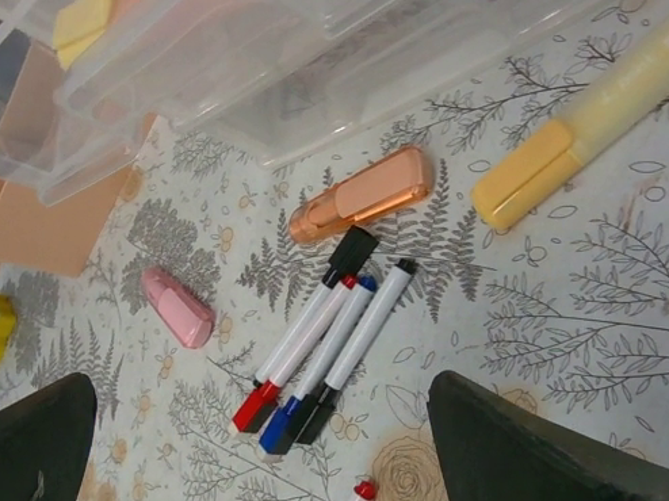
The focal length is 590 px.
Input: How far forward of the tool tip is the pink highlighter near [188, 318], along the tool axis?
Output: 154 millimetres
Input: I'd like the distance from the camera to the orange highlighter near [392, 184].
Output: 279 millimetres
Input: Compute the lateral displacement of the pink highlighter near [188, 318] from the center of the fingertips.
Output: 47 millimetres left
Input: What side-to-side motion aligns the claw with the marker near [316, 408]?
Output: 26 millimetres right
